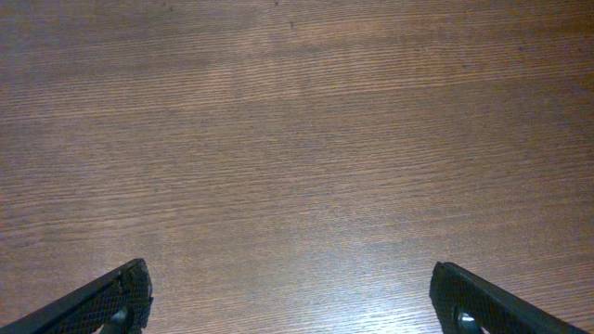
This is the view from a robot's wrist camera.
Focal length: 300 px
**Question:** Please tell me the depth of the surface at (x=156, y=61) as seen from the camera. (Unit: mm)
**Answer:** 269 millimeters.

**Question:** Need depth of the surface at (x=246, y=95) from the camera. (Unit: mm)
**Answer:** 275 millimeters.

**Question:** Along the viewing direction, how far away is the surface at (x=548, y=271), in mm?
**Answer:** 292 millimeters.

**Question:** How far does the camera sit from the surface at (x=250, y=142), in mm?
**Answer:** 272 millimeters.

**Question:** Say the depth of the surface at (x=208, y=25). (Unit: mm)
**Answer:** 276 millimeters.

